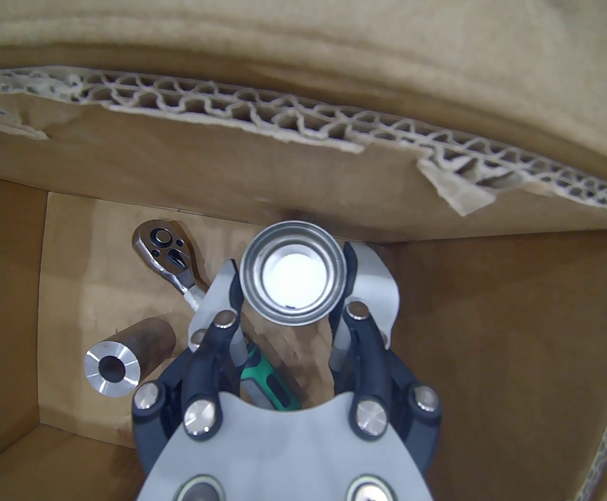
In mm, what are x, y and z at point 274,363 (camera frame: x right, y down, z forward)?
(-19, 95, 193)

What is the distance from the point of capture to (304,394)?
19.5cm

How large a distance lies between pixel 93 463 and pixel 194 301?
17.3 cm

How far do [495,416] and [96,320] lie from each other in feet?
0.872

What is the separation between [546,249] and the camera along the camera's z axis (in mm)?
70

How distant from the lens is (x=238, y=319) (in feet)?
0.289

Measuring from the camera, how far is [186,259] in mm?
171

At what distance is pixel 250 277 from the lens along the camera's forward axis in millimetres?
94

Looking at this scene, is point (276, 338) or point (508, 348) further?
point (276, 338)

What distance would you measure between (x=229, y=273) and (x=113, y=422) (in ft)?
0.690

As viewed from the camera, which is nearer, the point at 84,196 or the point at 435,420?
the point at 435,420

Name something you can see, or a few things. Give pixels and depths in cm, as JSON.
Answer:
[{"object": "cardboard box", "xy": [475, 357], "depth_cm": 9.3}, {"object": "green-and-black handle", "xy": [267, 379], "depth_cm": 16.9}, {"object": "ratchet wrench", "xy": [164, 244], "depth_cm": 16.4}, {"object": "metal can", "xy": [292, 279], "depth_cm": 9.2}, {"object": "steel cylinder", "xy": [114, 366], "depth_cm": 14.6}]

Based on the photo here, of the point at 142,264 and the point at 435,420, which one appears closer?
the point at 435,420

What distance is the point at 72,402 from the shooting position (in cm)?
18.9

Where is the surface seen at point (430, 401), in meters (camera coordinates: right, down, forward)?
(0.040, 0.045, 0.066)

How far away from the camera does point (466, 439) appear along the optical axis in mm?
88

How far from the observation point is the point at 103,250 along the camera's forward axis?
7.21 inches

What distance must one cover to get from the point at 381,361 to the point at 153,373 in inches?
8.05
